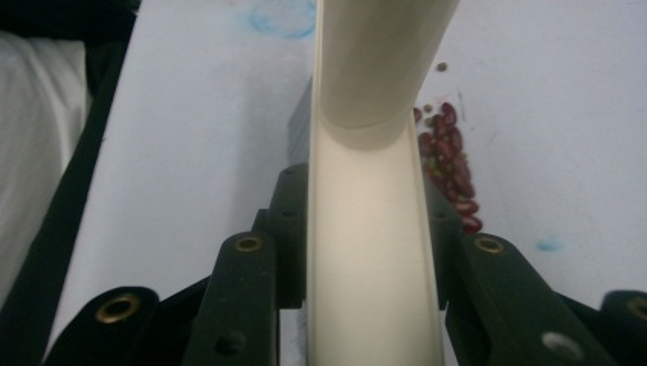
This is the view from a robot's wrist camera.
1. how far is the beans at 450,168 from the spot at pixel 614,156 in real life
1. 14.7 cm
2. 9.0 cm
2. 9.0 cm
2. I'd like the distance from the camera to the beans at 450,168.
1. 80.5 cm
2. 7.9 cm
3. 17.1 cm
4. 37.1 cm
3. 17.1 cm
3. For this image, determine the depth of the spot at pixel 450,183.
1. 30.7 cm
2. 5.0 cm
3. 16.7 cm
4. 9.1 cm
3. 16.7 cm
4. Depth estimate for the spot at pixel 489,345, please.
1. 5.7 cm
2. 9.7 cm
1. 5.7 cm
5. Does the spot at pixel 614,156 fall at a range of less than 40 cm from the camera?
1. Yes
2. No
1. Yes
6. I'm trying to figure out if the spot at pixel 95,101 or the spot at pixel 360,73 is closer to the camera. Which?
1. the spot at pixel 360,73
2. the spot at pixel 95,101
1. the spot at pixel 360,73
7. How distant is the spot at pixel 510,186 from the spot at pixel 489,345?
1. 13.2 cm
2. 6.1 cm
1. 13.2 cm
